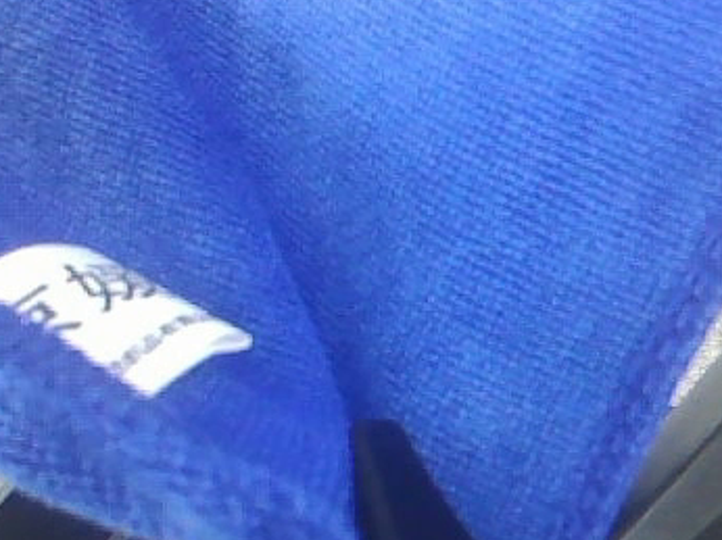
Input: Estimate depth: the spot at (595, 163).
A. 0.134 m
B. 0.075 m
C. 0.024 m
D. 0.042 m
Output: A
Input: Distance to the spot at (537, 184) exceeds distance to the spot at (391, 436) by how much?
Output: 0.020 m
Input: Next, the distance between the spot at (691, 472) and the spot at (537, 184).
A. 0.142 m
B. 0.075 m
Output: B
